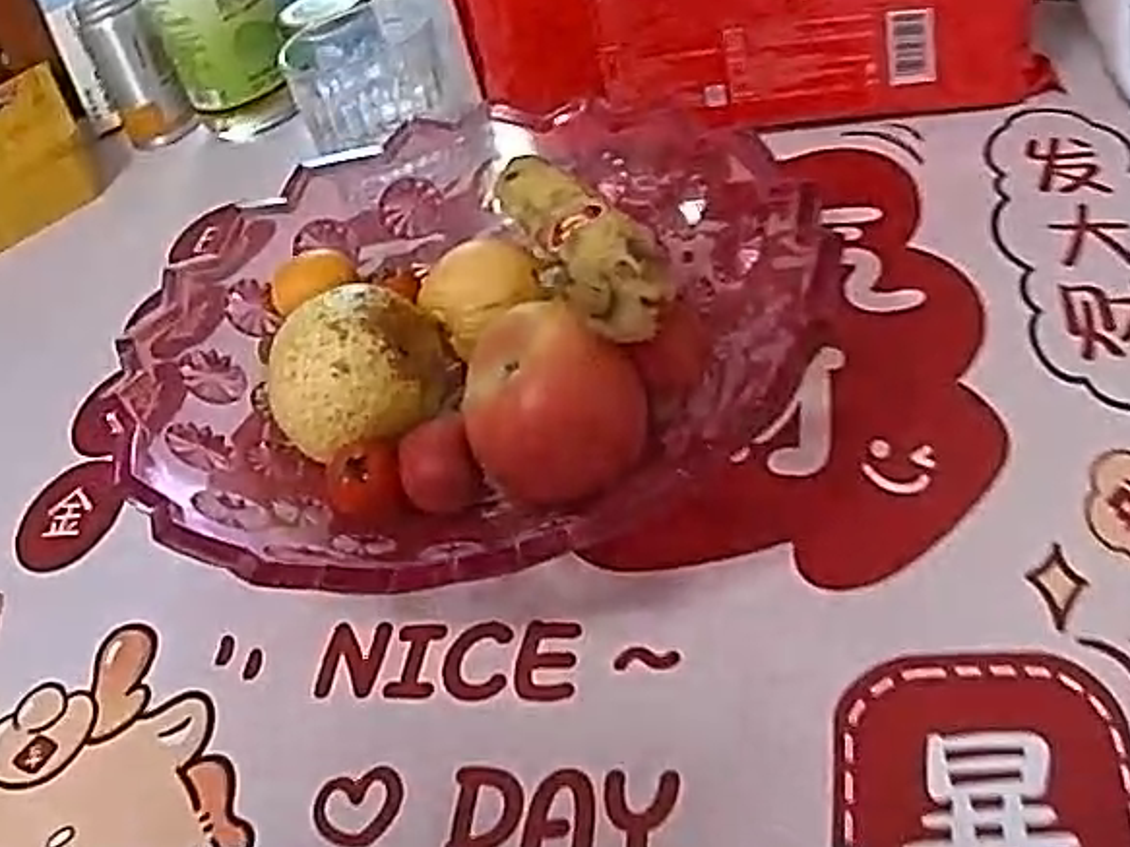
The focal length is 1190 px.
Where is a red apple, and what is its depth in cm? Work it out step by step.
Location: (555, 404)
Opposite edges: (464, 431), (641, 372)
Size in the image = sqrt((641 - 464)^2 + (431 - 372)^2) = 187 px
Physical size ≈ 6.2 cm
Depth = focal length * physical size / size in the image = 1190 * 6.2 / 187 = 39.5 cm
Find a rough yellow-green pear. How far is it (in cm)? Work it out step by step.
Location: (355, 375)
Opposite edges: (266, 398), (439, 339)
Size in the image = sqrt((439 - 266)^2 + (398 - 339)^2) = 183 px
Physical size ≈ 6.7 cm
Depth = focal length * physical size / size in the image = 1190 * 6.7 / 183 = 43.6 cm
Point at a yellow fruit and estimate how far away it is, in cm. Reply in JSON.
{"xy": [481, 293], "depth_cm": 43.9}
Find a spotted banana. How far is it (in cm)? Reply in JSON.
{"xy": [603, 245], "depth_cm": 38.3}
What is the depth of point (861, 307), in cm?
45.6
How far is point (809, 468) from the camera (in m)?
0.409
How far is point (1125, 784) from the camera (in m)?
0.307
